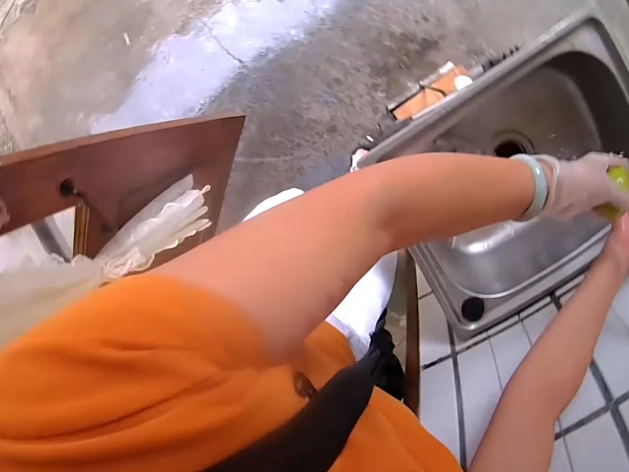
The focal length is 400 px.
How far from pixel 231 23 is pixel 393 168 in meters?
1.239

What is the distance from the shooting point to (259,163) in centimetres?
140.3

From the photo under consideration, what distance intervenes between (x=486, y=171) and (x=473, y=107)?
451 millimetres

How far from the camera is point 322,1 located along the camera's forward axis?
1144 mm

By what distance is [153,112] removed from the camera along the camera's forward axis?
139.7 centimetres

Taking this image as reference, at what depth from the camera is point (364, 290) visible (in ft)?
2.056

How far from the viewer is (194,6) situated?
124.1 cm

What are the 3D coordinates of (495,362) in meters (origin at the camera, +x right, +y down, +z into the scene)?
(0.276, 0.188, 0.532)

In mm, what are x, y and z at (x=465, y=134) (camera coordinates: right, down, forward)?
(289, -183, 692)

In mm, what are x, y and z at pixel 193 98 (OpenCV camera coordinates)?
(-439, -513, 1361)

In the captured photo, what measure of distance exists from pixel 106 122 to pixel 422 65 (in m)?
1.287

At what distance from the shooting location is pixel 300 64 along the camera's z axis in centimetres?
123.4

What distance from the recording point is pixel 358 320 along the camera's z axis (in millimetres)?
559

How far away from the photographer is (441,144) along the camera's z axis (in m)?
0.690

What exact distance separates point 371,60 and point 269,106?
1.253 feet

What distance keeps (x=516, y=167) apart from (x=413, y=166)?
11.1cm

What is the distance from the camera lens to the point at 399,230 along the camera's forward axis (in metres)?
0.255
